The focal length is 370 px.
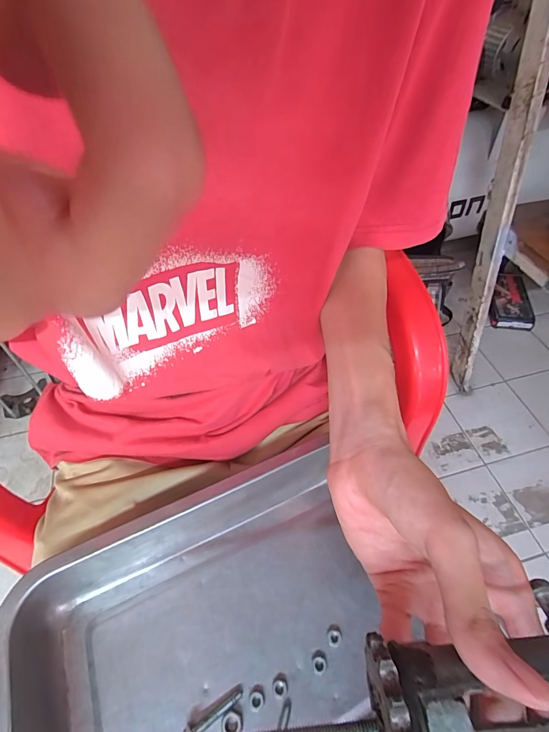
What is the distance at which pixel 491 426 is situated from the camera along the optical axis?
40.09 inches

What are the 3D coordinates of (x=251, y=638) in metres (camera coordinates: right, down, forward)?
(-0.017, 0.201, 0.273)

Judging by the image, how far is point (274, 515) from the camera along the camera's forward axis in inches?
12.83

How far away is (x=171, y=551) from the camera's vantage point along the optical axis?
304mm

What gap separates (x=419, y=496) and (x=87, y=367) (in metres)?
0.21

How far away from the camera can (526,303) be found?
50.28 inches

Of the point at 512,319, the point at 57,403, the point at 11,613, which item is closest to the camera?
the point at 11,613

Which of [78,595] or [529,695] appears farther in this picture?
[78,595]

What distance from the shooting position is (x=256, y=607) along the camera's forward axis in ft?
0.94

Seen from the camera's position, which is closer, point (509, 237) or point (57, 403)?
point (57, 403)

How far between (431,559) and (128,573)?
242 millimetres

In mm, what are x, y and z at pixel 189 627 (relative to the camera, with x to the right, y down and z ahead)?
(-63, 196, 277)

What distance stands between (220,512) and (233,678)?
0.357 ft

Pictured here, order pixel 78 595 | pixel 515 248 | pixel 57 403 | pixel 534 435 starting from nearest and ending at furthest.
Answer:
1. pixel 78 595
2. pixel 57 403
3. pixel 515 248
4. pixel 534 435

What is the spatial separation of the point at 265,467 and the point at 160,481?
0.357ft

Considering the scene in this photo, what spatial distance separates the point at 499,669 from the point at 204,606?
22.1cm

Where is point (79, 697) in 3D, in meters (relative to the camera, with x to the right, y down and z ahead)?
(-0.133, 0.226, 0.252)

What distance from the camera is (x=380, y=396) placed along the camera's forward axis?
235mm

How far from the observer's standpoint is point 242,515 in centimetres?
31.8

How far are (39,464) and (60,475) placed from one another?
0.71m

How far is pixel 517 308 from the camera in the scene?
4.144 feet

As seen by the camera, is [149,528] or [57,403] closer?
[149,528]

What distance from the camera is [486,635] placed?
0.440 ft
